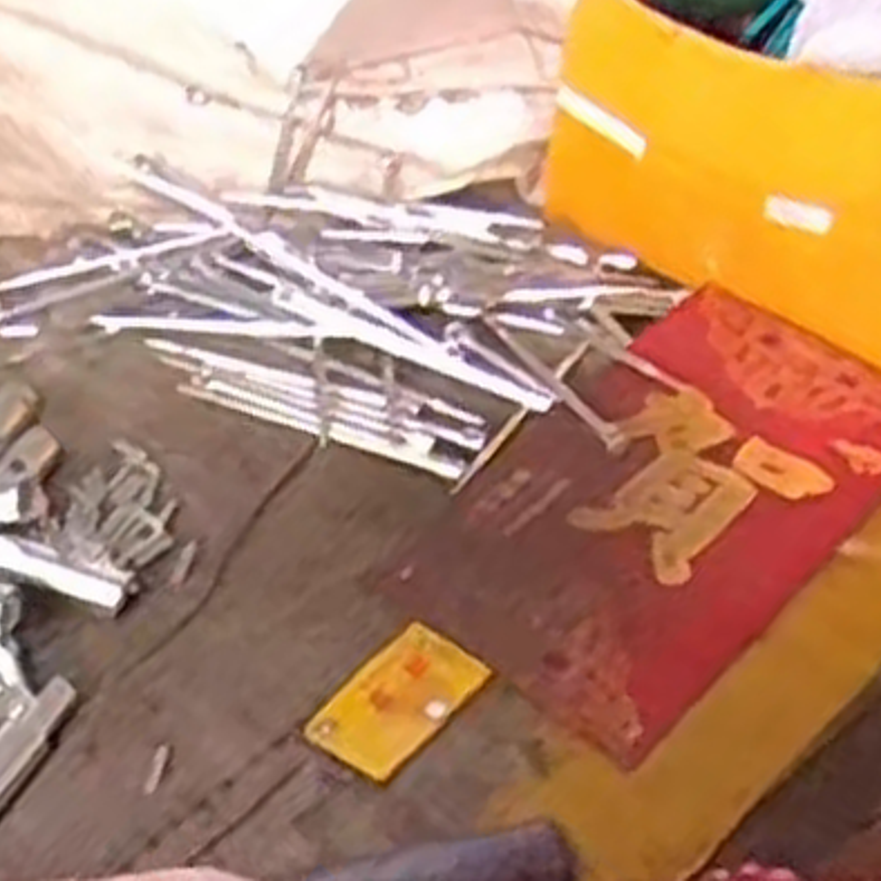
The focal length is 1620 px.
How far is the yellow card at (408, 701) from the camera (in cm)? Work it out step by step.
Opposite edges: (339, 761), (456, 644)
Real span ≈ 4.0 cm
Span in pixels = sqrt((456 - 339)^2 + (761 - 644)^2) = 165 px
Depth = focal length * real span / span in pixels = 1620 * 4.0 / 165 = 39.3 cm
